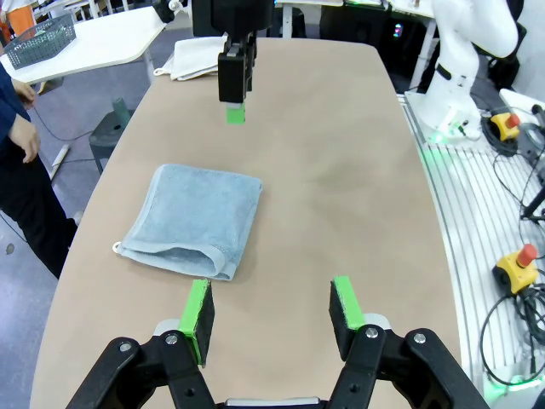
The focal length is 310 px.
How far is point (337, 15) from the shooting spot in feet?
5.078

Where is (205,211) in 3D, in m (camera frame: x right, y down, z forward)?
(-0.100, 0.001, 0.468)

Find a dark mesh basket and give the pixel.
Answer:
(38, 41)

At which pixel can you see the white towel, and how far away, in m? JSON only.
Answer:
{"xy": [197, 58], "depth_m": 0.725}

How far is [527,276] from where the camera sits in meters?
0.458

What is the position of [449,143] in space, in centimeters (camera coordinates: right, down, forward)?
(49.9, -18.9, 75.3)

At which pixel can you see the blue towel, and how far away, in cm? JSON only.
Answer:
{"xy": [193, 220], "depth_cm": 46.0}

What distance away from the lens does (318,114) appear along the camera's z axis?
60.5 cm

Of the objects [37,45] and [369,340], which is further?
[37,45]

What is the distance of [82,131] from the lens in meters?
1.983

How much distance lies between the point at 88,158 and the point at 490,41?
7.110 feet

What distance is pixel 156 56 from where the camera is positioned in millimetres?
2613

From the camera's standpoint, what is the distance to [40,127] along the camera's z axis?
206.4 centimetres

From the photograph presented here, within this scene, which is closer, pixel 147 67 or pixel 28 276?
pixel 147 67

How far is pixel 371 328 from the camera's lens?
100 millimetres

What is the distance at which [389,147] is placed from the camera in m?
0.549

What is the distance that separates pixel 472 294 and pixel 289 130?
493mm

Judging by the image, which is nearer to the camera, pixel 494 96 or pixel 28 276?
pixel 28 276

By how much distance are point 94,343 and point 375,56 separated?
91.9 centimetres

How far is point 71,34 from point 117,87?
138.4 centimetres
